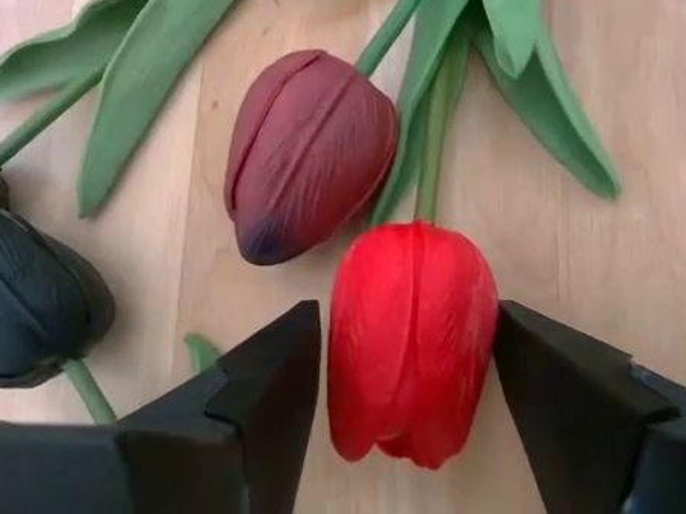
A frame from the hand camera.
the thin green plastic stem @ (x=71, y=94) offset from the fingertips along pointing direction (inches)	2
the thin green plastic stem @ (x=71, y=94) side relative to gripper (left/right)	left
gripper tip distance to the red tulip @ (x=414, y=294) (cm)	2
